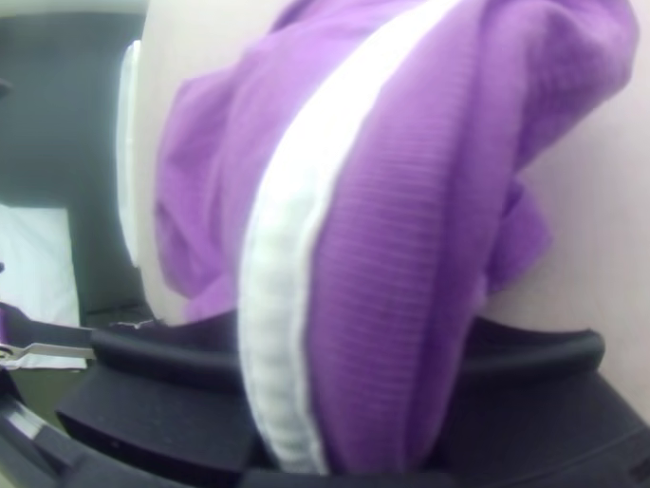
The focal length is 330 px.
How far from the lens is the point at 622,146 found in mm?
57

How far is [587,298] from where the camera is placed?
7.3cm

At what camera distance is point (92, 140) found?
3.508 feet

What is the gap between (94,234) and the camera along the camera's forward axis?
1.129 meters

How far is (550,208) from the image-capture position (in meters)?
0.079

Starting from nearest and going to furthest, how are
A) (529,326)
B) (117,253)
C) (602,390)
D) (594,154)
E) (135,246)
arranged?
1. (602,390)
2. (594,154)
3. (529,326)
4. (135,246)
5. (117,253)

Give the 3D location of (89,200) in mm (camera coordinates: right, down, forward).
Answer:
(-982, -142, 1086)

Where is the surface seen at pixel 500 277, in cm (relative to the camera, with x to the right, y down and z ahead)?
(4.9, 1.1, 8.3)

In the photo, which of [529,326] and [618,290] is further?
[529,326]

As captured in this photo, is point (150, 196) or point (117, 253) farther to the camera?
point (117, 253)

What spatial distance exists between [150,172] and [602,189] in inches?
21.16

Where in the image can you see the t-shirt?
[387,234]

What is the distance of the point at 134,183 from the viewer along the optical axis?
0.614 m

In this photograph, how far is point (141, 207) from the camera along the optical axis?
1.845 feet

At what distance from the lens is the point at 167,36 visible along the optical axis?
350mm

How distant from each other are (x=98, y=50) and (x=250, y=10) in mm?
1442

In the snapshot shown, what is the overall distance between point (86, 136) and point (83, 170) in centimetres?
15.2

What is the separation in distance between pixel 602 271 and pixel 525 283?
0.025 metres
